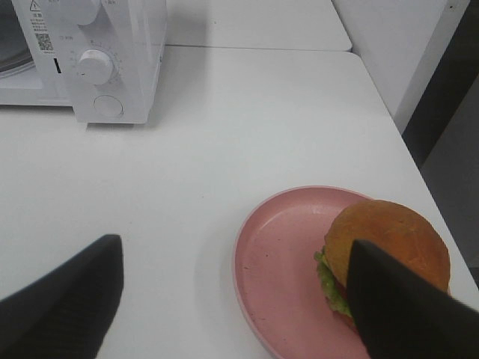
The gap between the jaw tips and the round pink plate near (x=287, y=312) is about 9.5 in.
The gap between the jaw tips and the button near (x=107, y=105) is about 16.5 in.
The gap between the jaw tips and the microwave near (x=87, y=55) is about 15.0 in.
The gap between the jaw tips and the burger near (x=400, y=231) is about 7.5 in.
